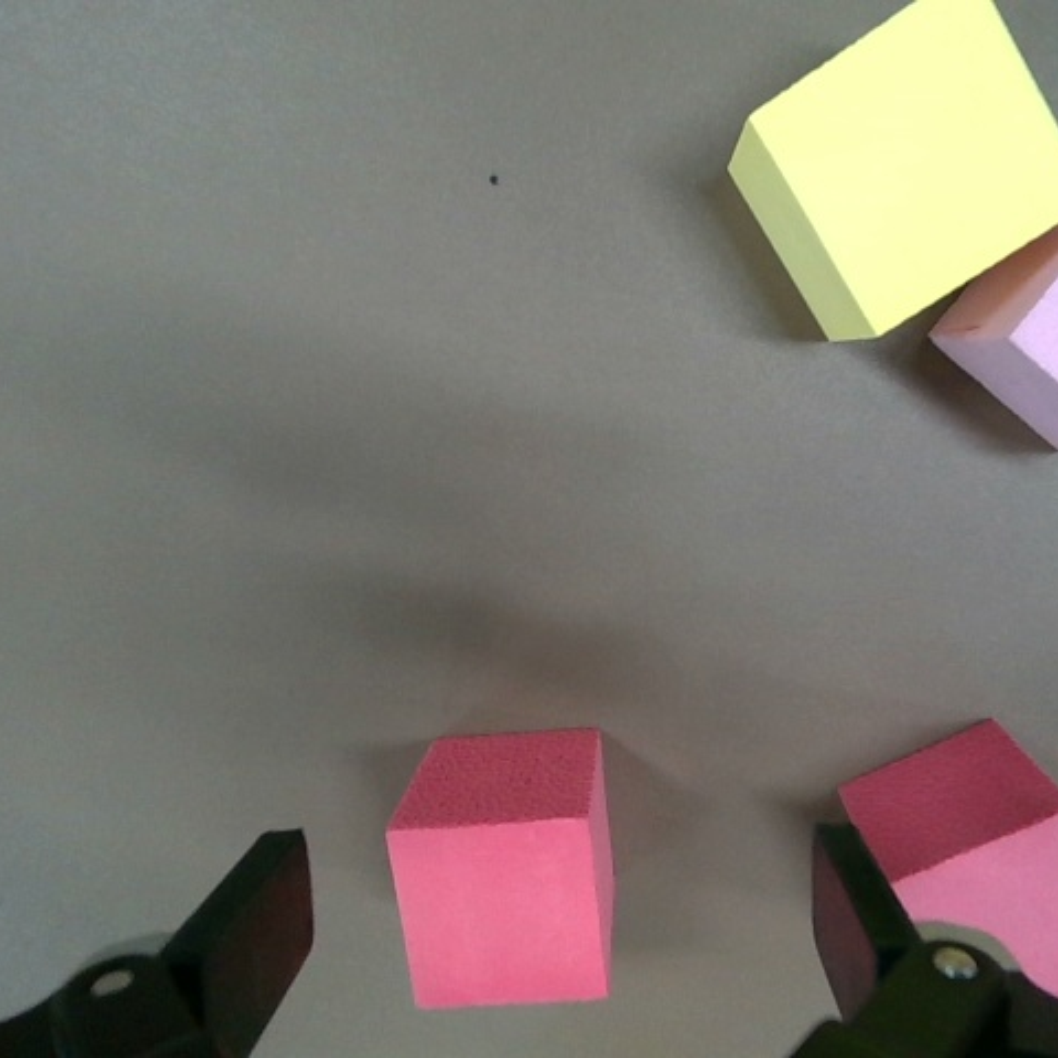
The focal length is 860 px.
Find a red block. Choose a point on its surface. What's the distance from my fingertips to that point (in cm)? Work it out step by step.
Where the fingertips would meet: pixel (561, 843), depth ≈ 16.4 cm
Red block: pixel (503, 891), depth ≈ 24.7 cm
Forward = object depth − fingertip depth = 24.7 − 16.4 = 8.3 cm
Right of the fingertips ≈ -2.2 cm
Down from the fingertips ≈ 4.5 cm
Straight-line distance = √(forward² + right² + down²) = √(8.3² + (-2.2)² + 4.5²) = 9.7 cm
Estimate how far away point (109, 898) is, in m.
0.32
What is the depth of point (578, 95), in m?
0.26
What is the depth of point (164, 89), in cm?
26.0
